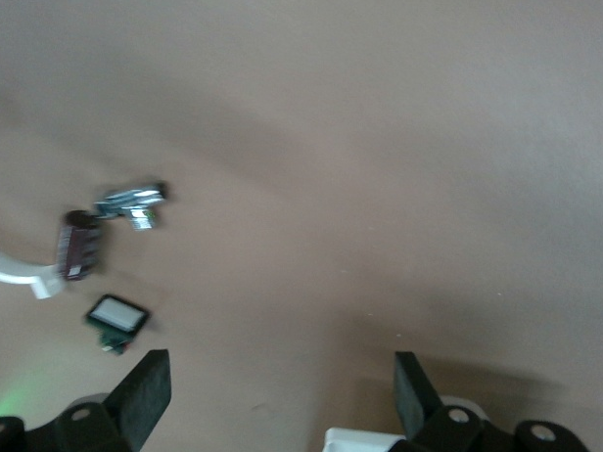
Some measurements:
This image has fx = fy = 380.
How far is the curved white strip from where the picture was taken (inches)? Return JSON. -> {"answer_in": 14.4}
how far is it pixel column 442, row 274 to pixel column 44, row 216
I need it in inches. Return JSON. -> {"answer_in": 14.5}
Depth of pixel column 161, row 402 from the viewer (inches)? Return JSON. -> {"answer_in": 5.6}
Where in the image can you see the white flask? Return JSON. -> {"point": null}
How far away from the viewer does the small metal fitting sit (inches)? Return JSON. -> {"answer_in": 12.4}
